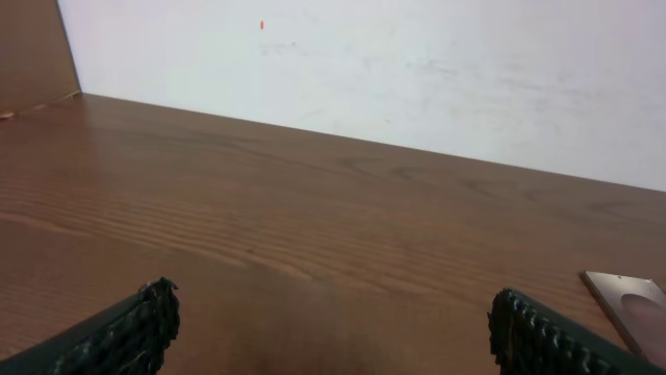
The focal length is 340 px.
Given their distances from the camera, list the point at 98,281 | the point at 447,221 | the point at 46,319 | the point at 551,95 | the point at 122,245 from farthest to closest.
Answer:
the point at 551,95 → the point at 447,221 → the point at 122,245 → the point at 98,281 → the point at 46,319

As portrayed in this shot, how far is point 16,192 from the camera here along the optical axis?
0.362 m

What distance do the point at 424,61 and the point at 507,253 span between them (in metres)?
0.330

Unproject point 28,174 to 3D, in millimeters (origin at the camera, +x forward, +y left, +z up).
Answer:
(390, 357, 15)

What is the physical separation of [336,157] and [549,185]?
34.5cm

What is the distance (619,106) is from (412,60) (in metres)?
0.345

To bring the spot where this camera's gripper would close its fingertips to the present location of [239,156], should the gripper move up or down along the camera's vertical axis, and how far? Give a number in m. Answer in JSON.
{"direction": "up", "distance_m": 0.078}

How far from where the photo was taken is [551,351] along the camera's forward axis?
0.240 ft

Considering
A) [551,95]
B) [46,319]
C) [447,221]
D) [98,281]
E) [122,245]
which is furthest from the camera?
[551,95]

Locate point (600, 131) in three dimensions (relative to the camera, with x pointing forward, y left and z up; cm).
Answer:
(56.7, -45.1, 9.5)

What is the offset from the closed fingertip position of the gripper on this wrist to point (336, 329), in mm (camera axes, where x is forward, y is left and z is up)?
(177, -2, -81)

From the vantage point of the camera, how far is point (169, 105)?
25.38 inches

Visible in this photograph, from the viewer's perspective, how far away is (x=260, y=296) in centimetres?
29.0

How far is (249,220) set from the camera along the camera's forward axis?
0.371m

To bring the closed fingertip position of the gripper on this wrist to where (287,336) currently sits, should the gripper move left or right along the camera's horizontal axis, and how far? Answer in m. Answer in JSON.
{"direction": "left", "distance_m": 0.036}

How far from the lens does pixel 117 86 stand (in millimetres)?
638

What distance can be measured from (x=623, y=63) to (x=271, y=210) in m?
0.573

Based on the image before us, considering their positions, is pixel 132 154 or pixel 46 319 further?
pixel 132 154

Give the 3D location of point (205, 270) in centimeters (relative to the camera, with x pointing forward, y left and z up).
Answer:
(30.6, 11.8, -7.5)

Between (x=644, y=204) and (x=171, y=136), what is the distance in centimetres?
74.4

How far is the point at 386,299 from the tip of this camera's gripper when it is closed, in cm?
22.5

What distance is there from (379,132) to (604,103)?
36.7 centimetres

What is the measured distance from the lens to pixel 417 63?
55.0 cm

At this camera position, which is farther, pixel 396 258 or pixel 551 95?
pixel 551 95

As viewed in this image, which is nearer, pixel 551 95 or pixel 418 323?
pixel 418 323

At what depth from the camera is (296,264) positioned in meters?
0.326

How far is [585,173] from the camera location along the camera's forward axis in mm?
607
